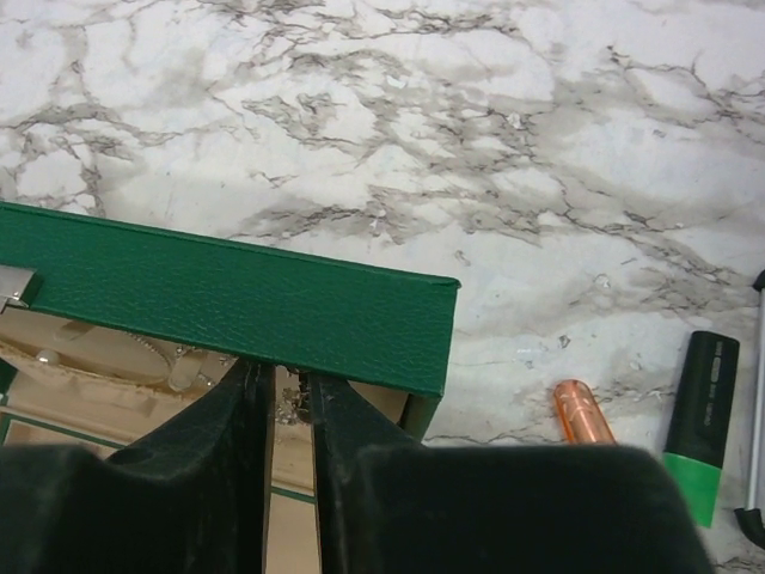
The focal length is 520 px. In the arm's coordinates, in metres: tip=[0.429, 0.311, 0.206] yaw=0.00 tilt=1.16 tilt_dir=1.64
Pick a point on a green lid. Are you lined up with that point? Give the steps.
Green lid: at (695, 475)
Going straight down, the gripper lands at: (290, 355)
Error right in the picture: about 0.186 m
Error up in the picture: about -0.043 m
Picture right, in the arm's axes = (cos(yaw), sin(yaw)) = (cos(0.00), sin(0.00)) = (1.000, 0.000)
Picture up, in the arm's axes = (-sin(yaw), cos(yaw)) = (0.000, 1.000)
Move = error right * picture right + error up * picture up = 0.186 * (1.000, 0.000) + (-0.043) * (0.000, 1.000) = (0.186, -0.043) m
New position = tip + move = (0.429, 0.311) + (0.186, -0.043) = (0.615, 0.268) m
Length of the move = sqrt(0.186^2 + (-0.043)^2) = 0.191 m
Lined up (within 0.02 m)? 0.191 >= 0.02, so no
